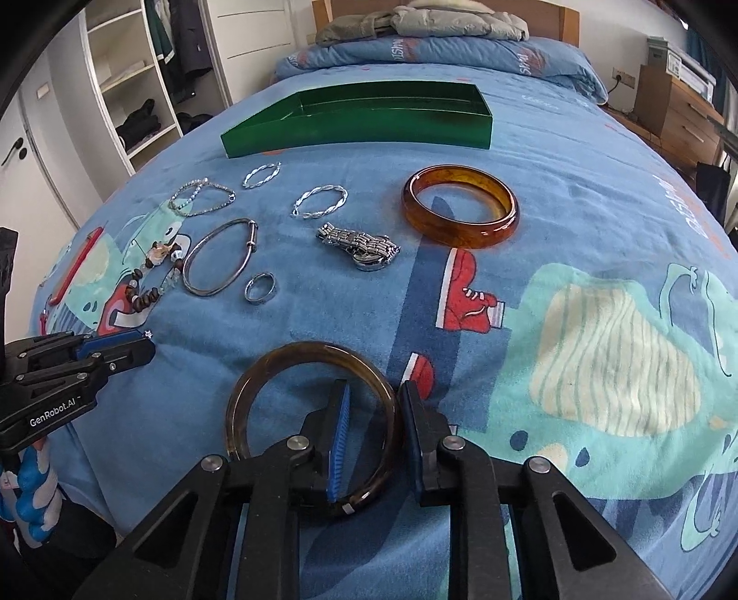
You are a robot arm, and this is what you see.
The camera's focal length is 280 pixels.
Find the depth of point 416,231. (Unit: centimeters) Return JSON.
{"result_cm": 15.7}

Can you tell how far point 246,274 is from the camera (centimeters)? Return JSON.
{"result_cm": 16.1}

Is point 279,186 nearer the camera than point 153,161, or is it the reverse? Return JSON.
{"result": "point 279,186"}

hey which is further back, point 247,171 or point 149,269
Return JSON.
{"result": "point 247,171"}

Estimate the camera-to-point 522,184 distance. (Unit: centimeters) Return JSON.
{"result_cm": 18.0}

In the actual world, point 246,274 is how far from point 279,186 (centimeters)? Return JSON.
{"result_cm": 9.8}

